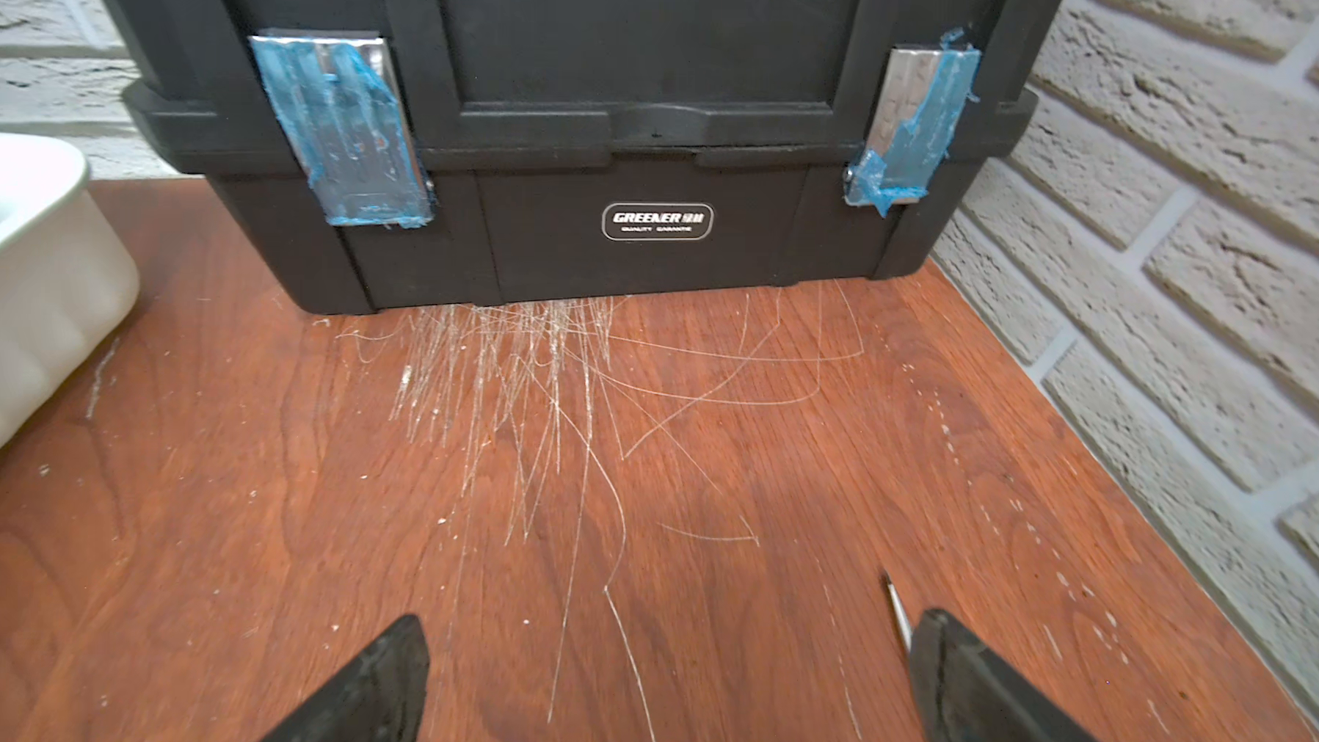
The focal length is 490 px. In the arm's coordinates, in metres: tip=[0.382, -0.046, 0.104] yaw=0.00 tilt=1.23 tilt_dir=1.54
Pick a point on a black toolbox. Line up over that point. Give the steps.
Black toolbox: at (637, 78)
Where the gripper would land: (652, 733)
Gap right in the image ≈ -0.020 m
Gap up in the image ≈ 0.190 m
Image right, in the arm's axes = (cos(yaw), sin(yaw)) = (cos(0.00), sin(0.00)) = (1.000, 0.000)
Image up, in the arm's axes = (-sin(yaw), cos(yaw)) = (0.000, 1.000)
Move = gap right × image right + gap up × image up = -0.020 × (1.000, 0.000) + 0.190 × (0.000, 1.000) = (-0.020, 0.190) m
Goal = tip + move = (0.382, -0.046) + (-0.020, 0.190) = (0.362, 0.144) m
Distance to move = √((-0.020)² + 0.190²) = 0.191 m
Already lined up (within 0.02 m)? 0.191 ≥ 0.02, so no
